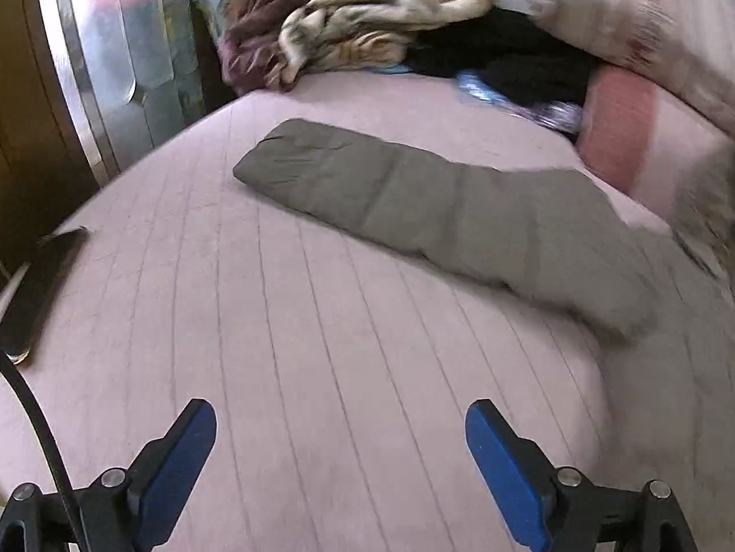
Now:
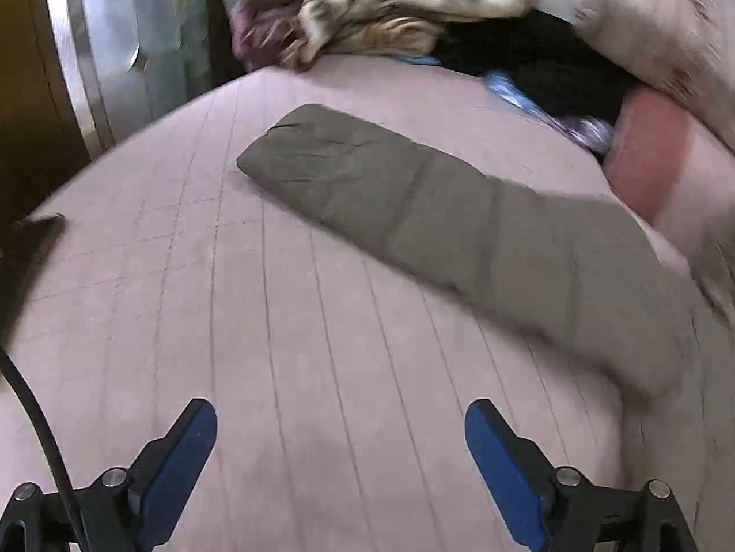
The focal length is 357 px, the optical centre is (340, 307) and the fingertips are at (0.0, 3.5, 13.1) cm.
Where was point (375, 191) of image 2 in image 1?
[351, 183]
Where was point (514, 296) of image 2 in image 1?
[476, 255]
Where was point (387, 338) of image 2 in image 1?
[367, 300]
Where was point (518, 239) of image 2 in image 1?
[479, 209]
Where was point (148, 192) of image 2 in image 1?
[156, 203]
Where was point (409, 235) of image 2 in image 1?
[381, 215]
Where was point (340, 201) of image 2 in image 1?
[322, 194]
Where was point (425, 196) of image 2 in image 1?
[395, 183]
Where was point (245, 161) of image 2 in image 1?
[239, 171]
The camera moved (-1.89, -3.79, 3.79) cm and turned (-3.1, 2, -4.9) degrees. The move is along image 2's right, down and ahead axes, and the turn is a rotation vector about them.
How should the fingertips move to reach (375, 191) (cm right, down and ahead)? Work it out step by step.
Match in image 1: (351, 183)
Lens distortion: small
Without the rotation = (351, 183) rotated by (3.1, -2, 4.9) degrees = (350, 162)
Shift in y = 162 - 191 = -29 px
Pixels from centre = 162 - 307 = -145 px
Depth = (focal length * move down - pixels from centre * move ahead) / shift = (357 * (-3.79) - (-145) * 3.79) / (-29) = (-1353.03 - (-549.55)) / (-29) = -803.48 / (-29) = 27.7 cm
Right of the camera: about 2.8 cm
Down from the camera: about -9.3 cm
From the fingertips = (right, down, depth) - fingertips = (2.8, -9.3, 27.7) - (0.0, 3.5, 13.1) = (2.8, -12.8, 14.6) cm
Between the fingers? no
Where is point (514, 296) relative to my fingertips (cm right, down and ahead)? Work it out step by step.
Match in image 1: (476, 255)
Lens distortion: large, but it has little effect on this depth
Without the rotation = (476, 255) rotated by (3.1, -2, 4.9) degrees = (468, 247)
Shift in y = 247 - 296 = -49 px
Pixels from centre = 247 - 307 = -60 px
Depth = (focal length * move down - pixels from centre * move ahead) / shift = (357 * (-3.79) - (-60) * 3.79) / (-49) = (-1353.03 - (-227.4)) / (-49) = -1125.63 / (-49) = 23.0 cm
Right of the camera: about 12.3 cm
Down from the camera: about -0.7 cm
From the fingertips = (right, down, depth) - fingertips = (12.3, -0.7, 23.0) - (0.0, 3.5, 13.1) = (12.3, -4.2, 9.9) cm
Between the fingers? no
